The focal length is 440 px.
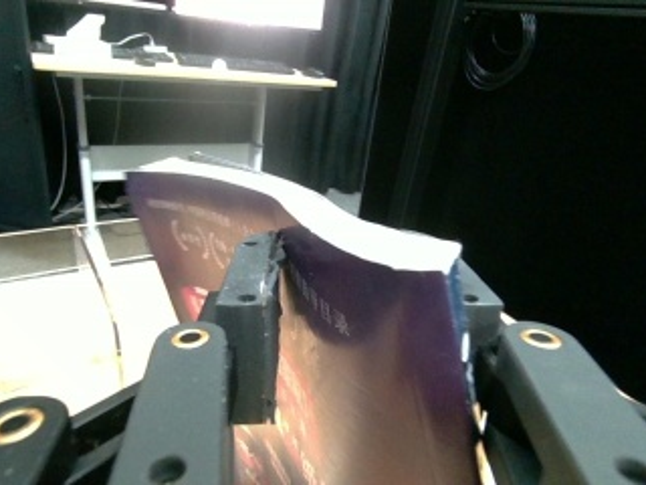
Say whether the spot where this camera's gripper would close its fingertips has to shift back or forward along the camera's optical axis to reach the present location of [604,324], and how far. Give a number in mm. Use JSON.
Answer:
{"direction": "forward", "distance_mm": 1119}

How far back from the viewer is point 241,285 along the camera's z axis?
0.08 metres

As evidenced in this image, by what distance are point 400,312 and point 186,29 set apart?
6.481 feet

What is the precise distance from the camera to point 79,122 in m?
1.56

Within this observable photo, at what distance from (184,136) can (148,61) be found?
572 millimetres

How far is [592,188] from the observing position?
1.23 m

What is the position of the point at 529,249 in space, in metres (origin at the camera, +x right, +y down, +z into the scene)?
(0.639, 0.022, 1.396)

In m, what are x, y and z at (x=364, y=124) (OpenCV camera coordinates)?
(0.242, -0.703, 2.633)

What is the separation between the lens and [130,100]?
5.526 feet

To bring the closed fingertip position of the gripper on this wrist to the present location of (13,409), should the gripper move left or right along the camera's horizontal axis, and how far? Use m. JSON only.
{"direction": "left", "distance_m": 0.044}

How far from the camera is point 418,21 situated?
143.0 centimetres

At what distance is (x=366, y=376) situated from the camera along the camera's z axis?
8.4 cm

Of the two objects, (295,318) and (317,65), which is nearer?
(295,318)

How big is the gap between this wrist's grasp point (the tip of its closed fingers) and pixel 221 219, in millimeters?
45

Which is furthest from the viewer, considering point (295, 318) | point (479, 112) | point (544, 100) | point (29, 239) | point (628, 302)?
point (479, 112)

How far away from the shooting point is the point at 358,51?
7.768 ft

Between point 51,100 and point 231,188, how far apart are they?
1.91 m

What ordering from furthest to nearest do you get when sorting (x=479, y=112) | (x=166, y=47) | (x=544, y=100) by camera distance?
1. (x=166, y=47)
2. (x=479, y=112)
3. (x=544, y=100)

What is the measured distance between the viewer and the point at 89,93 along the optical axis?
161.3cm

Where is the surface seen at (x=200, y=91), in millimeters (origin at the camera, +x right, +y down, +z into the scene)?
(-526, -646, 1851)

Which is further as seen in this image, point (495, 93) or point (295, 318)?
point (495, 93)

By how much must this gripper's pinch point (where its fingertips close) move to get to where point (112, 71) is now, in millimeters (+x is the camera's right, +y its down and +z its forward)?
(-615, -503, 1117)

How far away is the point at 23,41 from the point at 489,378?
5.318ft

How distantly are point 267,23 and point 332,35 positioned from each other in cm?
52.8

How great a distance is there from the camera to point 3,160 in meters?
1.42

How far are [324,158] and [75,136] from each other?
4.411 feet

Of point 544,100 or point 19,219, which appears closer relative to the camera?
point 544,100
